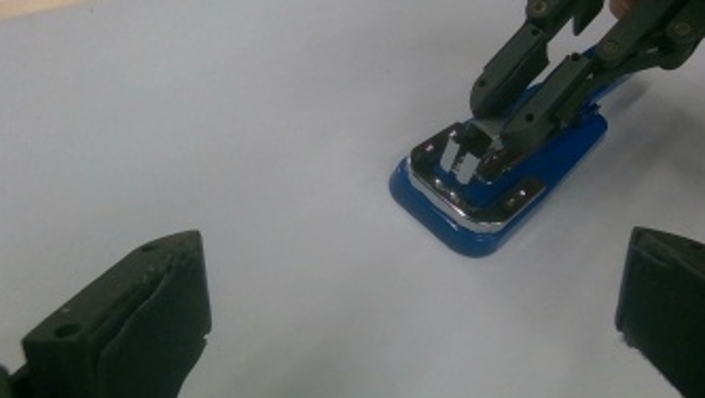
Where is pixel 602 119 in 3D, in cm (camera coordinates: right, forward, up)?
(13.9, 25.2, 4.4)

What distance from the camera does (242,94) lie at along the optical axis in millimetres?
243

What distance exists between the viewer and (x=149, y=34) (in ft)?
0.87

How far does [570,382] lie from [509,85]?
4.58 inches

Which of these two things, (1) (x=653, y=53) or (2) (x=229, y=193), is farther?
(2) (x=229, y=193)

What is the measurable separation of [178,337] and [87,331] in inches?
0.81

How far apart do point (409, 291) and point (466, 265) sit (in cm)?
2.9

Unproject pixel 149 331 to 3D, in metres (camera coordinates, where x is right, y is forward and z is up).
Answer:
(-0.032, 0.071, -0.021)

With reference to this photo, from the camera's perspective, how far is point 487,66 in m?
0.19

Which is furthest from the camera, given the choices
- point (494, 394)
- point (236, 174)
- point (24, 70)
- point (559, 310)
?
point (24, 70)

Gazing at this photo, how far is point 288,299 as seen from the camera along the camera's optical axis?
17.0cm

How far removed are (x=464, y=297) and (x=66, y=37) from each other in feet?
0.80

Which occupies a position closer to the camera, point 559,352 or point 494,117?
point 559,352

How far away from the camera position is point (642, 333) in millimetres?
80

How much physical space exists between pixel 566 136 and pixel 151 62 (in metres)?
0.22

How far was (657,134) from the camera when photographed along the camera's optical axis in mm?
271

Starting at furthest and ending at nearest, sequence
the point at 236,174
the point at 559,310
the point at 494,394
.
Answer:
the point at 236,174
the point at 559,310
the point at 494,394

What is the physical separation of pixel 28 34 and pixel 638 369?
329 millimetres

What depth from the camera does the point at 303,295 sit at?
0.565 ft

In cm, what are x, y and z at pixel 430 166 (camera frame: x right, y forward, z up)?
(3.4, 20.1, 1.4)

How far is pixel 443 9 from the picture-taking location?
1.092 ft

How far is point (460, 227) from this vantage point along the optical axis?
0.19 metres

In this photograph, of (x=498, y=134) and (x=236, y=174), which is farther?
(x=236, y=174)
